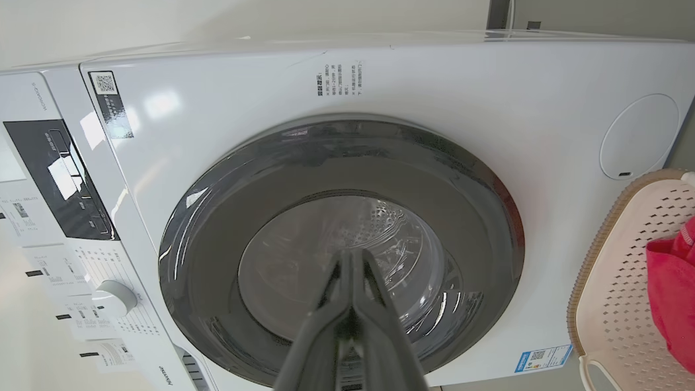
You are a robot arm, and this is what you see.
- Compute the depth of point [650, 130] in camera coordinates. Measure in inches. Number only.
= 14
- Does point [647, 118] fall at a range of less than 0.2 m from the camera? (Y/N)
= N
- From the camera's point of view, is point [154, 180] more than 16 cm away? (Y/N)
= Y
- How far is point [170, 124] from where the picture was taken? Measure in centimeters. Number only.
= 31
